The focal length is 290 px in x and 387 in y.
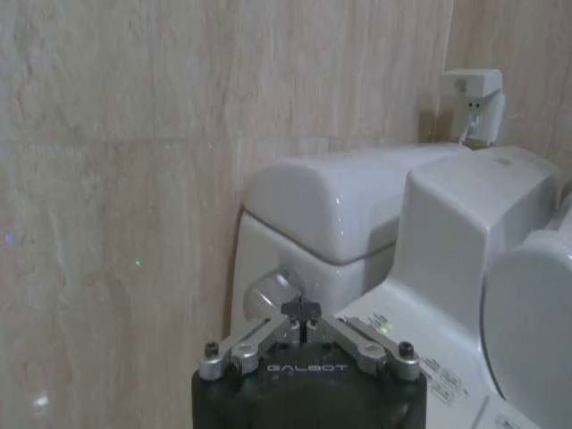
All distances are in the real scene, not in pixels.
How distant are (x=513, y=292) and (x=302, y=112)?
32.9 centimetres

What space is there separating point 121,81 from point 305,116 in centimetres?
25.8

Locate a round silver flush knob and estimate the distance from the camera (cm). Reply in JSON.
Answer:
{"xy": [268, 293], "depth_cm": 26.8}

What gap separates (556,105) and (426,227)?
67.4cm

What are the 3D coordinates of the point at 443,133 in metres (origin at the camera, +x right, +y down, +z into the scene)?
(0.441, -0.182, 0.829)

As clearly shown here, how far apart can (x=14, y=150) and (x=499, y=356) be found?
380 mm

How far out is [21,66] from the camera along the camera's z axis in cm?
22.7

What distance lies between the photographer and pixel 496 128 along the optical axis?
70.7 centimetres

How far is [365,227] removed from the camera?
0.905ft

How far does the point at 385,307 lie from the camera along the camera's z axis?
22.1 cm

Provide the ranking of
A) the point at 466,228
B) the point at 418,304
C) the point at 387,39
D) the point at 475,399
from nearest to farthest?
the point at 475,399, the point at 466,228, the point at 418,304, the point at 387,39

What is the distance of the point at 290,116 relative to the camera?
1.419ft

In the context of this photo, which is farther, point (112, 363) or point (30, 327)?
point (112, 363)

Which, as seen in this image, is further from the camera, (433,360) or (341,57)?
(341,57)

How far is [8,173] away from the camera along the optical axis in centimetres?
23.1

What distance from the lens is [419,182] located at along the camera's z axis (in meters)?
0.231

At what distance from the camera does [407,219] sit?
23.8 cm

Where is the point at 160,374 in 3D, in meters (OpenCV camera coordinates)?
(-0.155, 0.139, 0.344)
